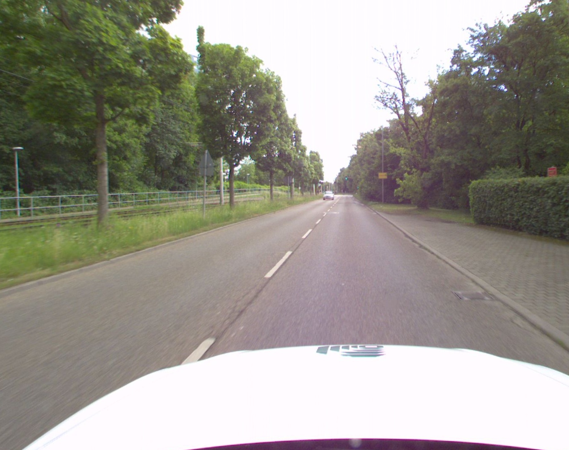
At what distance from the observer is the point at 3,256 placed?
779cm

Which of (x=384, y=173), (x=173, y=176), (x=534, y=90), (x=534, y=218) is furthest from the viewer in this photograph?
(x=173, y=176)

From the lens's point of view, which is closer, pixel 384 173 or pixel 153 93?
pixel 153 93

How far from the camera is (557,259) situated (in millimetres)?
7989

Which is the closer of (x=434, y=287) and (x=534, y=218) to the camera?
(x=434, y=287)

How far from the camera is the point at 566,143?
58.4 feet

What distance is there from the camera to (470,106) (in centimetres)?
2211

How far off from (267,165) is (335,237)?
22.9m

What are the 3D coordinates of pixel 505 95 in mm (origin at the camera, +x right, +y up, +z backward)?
(12340, 7102, -20880)

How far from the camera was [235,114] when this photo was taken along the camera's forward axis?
2524cm

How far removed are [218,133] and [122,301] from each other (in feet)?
57.8

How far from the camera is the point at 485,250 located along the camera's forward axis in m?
9.84

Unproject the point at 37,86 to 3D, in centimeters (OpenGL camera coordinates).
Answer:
(-588, 335, -1072)

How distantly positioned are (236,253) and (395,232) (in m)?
6.66

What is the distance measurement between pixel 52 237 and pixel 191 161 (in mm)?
39252

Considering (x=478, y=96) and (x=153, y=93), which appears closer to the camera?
(x=153, y=93)

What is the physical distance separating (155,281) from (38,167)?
89.1 feet

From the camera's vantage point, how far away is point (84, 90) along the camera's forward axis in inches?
423

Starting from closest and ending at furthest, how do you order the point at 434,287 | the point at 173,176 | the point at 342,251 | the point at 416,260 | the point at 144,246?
the point at 434,287, the point at 416,260, the point at 342,251, the point at 144,246, the point at 173,176

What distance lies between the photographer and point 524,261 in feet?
26.4

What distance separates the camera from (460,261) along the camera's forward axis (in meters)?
8.27

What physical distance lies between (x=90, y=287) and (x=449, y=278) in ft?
19.4

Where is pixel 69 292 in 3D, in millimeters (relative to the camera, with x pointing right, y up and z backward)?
(-3171, -975, -6871)
